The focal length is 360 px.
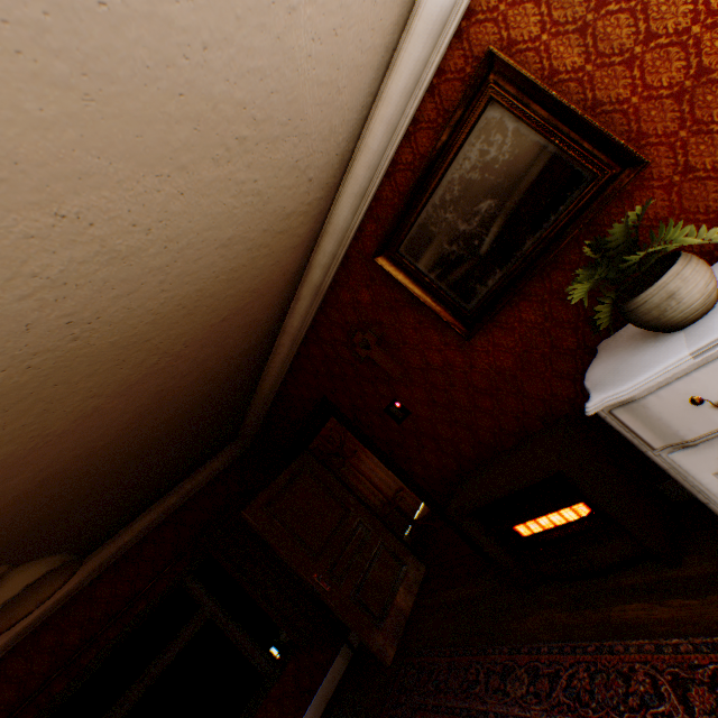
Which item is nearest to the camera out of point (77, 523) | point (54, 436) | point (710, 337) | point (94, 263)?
point (710, 337)

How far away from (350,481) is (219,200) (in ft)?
17.1

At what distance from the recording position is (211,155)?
158cm

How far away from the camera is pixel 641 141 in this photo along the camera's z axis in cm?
174

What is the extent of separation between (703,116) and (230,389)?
3.97 metres

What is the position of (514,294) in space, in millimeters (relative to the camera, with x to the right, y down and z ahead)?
(1008, -419, 2330)

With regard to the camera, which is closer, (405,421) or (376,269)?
(376,269)

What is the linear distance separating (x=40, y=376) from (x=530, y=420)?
3.06m

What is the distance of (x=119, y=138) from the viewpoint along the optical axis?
4.07 feet

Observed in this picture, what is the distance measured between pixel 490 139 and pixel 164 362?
2.49m

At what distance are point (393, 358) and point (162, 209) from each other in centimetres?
213

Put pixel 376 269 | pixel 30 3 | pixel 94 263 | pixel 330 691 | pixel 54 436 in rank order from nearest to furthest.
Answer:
pixel 30 3
pixel 94 263
pixel 54 436
pixel 376 269
pixel 330 691

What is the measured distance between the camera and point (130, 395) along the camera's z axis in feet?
7.99

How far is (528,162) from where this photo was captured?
2.00 metres

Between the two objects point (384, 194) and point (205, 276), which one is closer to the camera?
point (205, 276)

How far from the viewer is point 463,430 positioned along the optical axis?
3182mm

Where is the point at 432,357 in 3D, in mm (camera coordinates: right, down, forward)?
(614, -14, 3000)

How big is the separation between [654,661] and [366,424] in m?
2.64

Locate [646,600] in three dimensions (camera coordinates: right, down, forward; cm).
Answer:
(170, 142, 212)

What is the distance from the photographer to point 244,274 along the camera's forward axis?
8.07 feet

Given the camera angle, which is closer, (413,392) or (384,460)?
(413,392)

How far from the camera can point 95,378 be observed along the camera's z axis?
2033 mm

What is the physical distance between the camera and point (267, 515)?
418 cm
